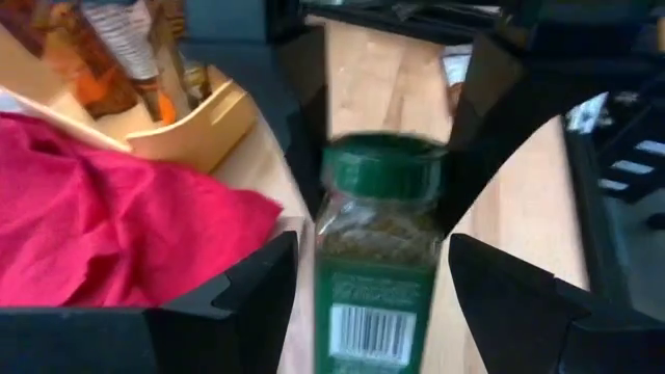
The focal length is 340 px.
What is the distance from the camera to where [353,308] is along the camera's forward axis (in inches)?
4.53

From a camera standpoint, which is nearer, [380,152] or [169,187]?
[380,152]

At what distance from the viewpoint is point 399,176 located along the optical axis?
0.099 metres

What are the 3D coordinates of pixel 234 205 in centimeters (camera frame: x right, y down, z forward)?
(-6.9, 1.0, 22.9)

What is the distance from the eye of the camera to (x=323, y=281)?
11.5 centimetres

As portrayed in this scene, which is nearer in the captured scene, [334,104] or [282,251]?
[282,251]

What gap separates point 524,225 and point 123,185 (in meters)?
0.322

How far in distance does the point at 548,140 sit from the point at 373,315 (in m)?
0.334

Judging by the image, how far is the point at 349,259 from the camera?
109 millimetres

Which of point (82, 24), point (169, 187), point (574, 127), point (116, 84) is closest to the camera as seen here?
point (169, 187)

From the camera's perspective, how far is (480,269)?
3.32 inches

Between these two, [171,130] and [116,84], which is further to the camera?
[116,84]

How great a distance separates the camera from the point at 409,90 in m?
0.381

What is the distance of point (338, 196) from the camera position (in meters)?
0.109

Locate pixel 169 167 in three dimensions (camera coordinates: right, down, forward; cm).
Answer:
(-11.4, -1.6, 23.1)

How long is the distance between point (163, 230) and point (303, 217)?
0.098 m

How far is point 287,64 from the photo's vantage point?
9.2 cm

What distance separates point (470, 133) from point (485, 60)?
0.021m

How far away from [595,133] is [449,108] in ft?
0.915

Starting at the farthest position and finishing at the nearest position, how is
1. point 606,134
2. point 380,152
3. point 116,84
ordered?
point 606,134
point 116,84
point 380,152

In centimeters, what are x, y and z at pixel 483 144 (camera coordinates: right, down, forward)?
(4.3, -1.3, 9.7)

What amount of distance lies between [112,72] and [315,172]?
0.283m

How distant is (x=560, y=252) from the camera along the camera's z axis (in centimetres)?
27.7
